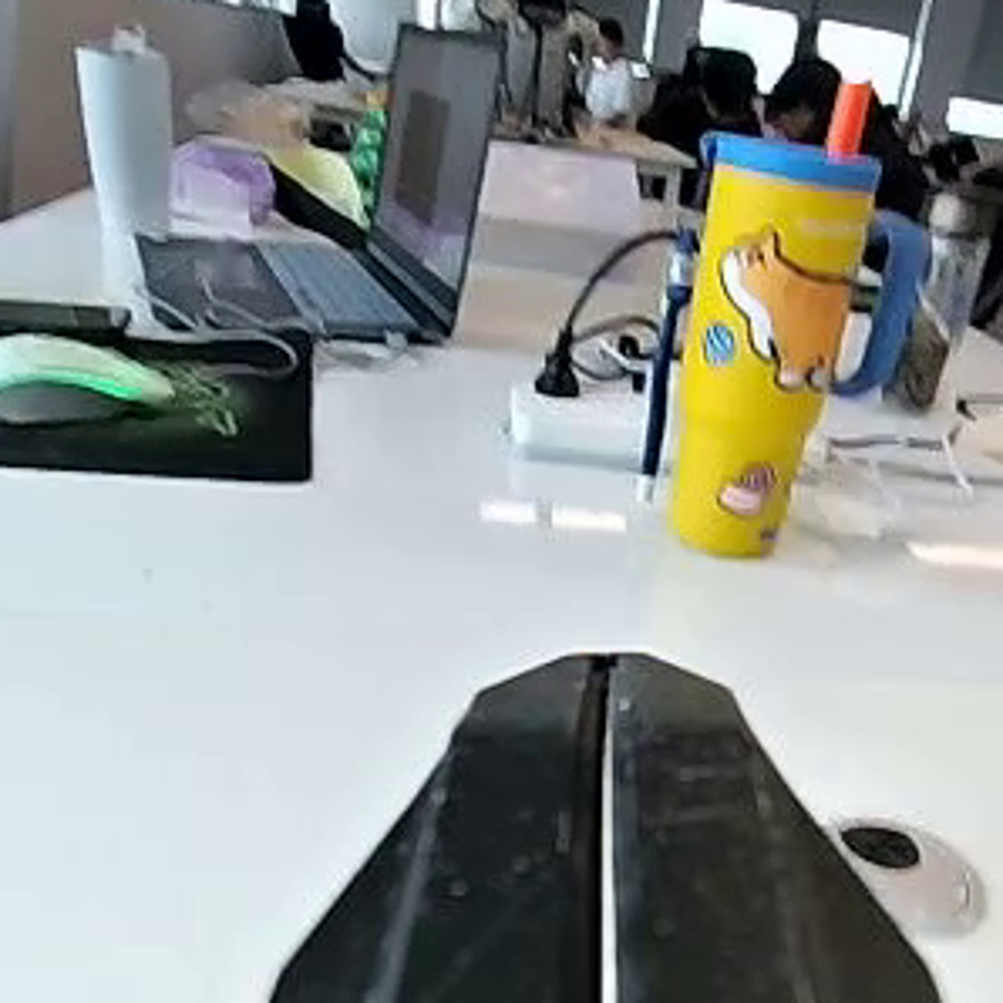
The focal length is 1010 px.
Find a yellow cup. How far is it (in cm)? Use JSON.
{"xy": [785, 237], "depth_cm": 49.8}
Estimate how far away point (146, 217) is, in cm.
107.8
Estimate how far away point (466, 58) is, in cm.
88.1
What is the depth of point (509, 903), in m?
0.06
